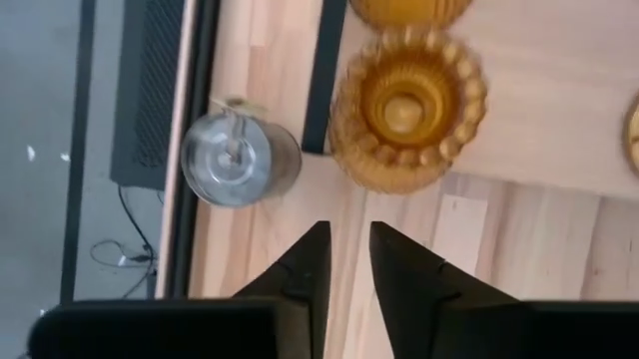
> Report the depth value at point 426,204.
12.4 in
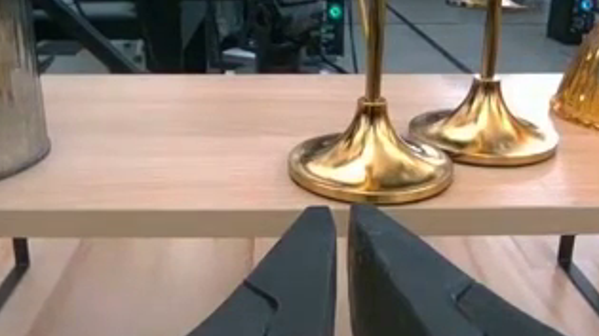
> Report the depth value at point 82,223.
8.8 in
